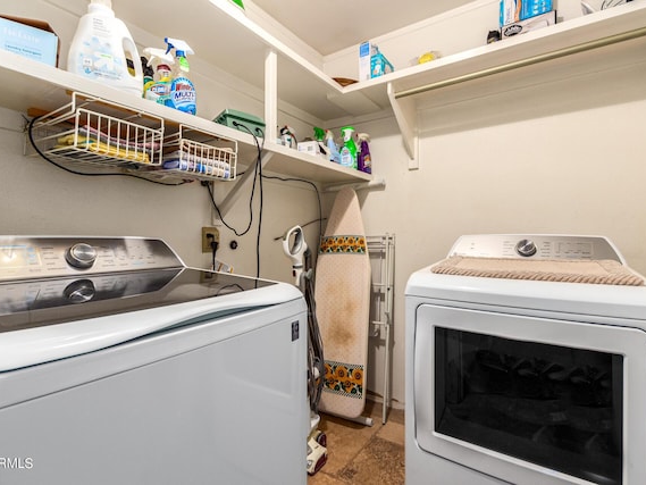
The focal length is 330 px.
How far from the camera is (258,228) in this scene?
6.42 feet

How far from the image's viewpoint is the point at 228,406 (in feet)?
2.36

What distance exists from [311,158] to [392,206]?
82cm

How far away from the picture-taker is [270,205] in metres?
2.05

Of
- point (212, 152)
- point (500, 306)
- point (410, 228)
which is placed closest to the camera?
point (500, 306)

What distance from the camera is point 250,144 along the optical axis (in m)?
1.38

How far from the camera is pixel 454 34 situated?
1.98 metres

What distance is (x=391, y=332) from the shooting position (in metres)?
2.28

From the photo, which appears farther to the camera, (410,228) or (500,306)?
(410,228)

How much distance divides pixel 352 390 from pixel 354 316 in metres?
0.45

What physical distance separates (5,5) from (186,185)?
2.64 feet

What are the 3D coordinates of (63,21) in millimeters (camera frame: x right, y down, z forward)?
(-927, -790, 1148)

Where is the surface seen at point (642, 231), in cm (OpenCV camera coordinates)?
(152, -5, 159)

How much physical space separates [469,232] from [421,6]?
1.36 metres

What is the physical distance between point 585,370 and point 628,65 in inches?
61.4

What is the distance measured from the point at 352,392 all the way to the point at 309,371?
1.97 ft

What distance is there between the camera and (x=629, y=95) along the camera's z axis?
1.61m

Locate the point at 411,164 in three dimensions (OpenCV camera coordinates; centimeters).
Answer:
(59, -52, 219)

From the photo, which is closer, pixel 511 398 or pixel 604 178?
pixel 511 398

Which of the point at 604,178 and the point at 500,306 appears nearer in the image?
the point at 500,306

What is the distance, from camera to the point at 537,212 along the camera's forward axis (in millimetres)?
1817

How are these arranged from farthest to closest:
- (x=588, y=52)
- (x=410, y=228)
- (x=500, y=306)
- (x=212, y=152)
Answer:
(x=410, y=228), (x=588, y=52), (x=212, y=152), (x=500, y=306)

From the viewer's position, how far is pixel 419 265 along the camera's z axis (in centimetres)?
218
